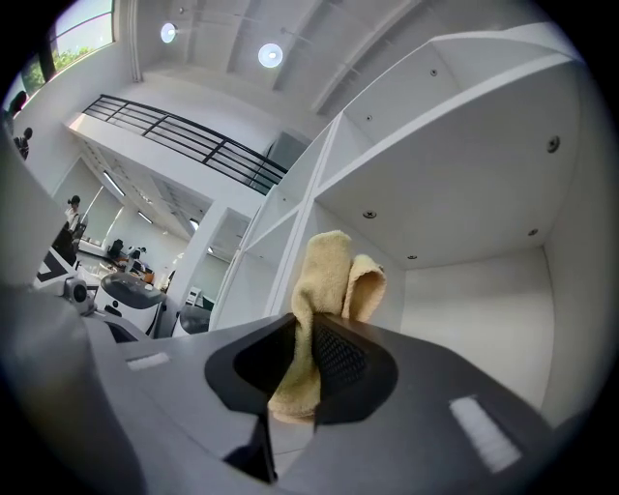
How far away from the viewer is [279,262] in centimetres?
48.6

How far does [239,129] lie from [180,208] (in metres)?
2.299

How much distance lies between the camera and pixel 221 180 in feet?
6.157

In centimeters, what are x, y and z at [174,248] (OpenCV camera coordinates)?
(-519.1, 16.0, 453.7)

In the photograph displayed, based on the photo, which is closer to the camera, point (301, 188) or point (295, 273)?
point (295, 273)

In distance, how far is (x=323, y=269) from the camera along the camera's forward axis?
0.112 metres

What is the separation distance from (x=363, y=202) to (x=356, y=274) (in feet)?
0.248

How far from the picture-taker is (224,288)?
17.30 inches

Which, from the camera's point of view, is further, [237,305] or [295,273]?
[237,305]

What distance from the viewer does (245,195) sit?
6.579 feet

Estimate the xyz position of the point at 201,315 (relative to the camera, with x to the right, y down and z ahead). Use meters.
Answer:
(-0.909, 0.607, 1.020)

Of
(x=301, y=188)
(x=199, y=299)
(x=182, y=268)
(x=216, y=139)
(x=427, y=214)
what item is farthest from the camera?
(x=199, y=299)

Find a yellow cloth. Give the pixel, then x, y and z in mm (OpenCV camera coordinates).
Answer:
(314, 281), at (5, 29, 113)

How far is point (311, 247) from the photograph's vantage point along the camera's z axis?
12.1 cm

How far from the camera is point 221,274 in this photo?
528.9cm

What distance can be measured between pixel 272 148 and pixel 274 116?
696 mm

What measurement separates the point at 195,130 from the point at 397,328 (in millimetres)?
3708

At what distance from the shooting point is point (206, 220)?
65.62 inches
